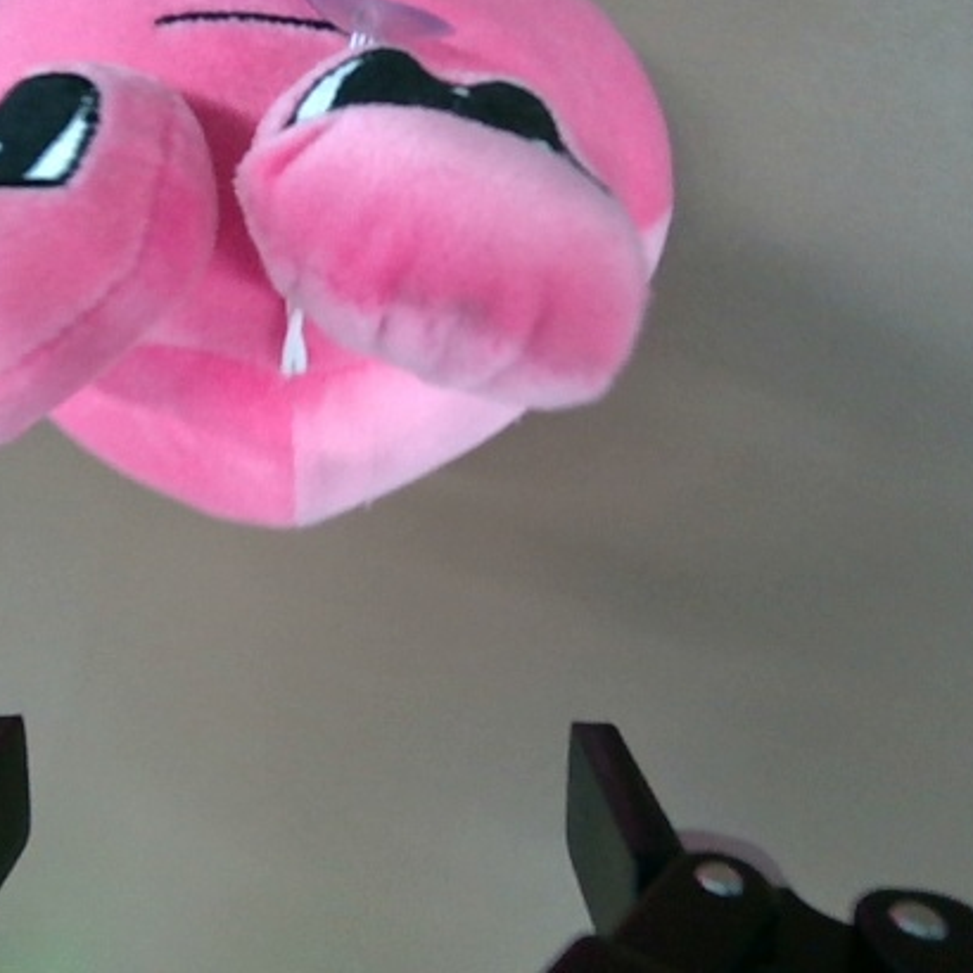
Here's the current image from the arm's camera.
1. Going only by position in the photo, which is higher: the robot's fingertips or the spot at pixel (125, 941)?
the robot's fingertips
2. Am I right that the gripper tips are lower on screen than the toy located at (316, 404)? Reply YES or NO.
YES
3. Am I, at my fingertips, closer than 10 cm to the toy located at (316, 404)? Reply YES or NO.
YES
